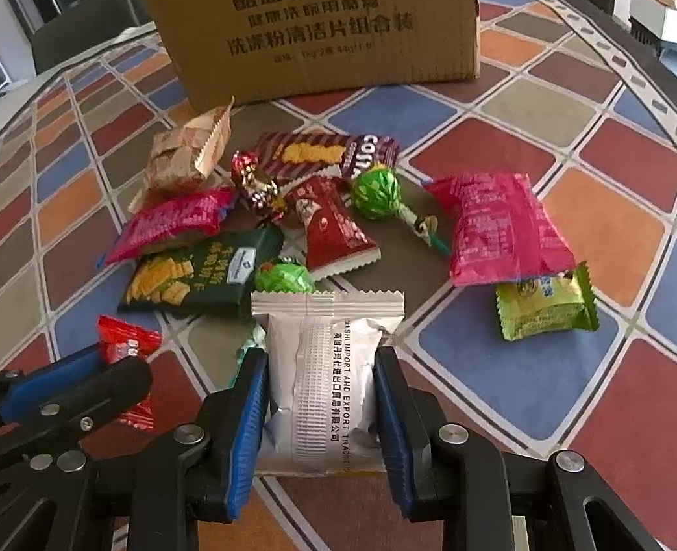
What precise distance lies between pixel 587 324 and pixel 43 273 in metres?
0.325

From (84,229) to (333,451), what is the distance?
0.251 metres

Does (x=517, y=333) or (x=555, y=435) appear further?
(x=517, y=333)

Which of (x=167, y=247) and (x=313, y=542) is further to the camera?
(x=167, y=247)

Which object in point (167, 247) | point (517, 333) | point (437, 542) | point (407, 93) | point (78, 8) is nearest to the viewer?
point (437, 542)

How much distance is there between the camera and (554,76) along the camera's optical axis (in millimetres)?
253

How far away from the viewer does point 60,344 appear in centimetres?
19.1

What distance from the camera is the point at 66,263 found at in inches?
9.12

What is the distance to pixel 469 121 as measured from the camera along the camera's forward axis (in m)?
0.234

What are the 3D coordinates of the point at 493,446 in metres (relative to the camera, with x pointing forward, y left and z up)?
(0.072, -0.032, -0.035)

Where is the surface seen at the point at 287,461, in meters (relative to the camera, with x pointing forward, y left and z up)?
(0.097, 0.013, -0.049)

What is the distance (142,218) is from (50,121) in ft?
1.352

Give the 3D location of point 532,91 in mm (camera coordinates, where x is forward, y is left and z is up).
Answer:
(244, -143, 131)

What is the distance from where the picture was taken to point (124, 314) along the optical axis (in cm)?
19.5

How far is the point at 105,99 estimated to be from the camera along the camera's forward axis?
1.327 feet

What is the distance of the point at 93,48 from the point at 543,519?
1021 mm

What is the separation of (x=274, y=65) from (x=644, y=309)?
0.915ft

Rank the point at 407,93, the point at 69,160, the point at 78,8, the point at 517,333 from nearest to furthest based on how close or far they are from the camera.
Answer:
the point at 517,333 < the point at 407,93 < the point at 69,160 < the point at 78,8

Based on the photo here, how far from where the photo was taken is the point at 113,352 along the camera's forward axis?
0.455ft

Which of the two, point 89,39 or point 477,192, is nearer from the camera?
point 477,192

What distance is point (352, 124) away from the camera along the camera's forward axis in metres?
0.253

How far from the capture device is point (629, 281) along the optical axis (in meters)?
0.150

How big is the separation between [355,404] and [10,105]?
3.304 feet
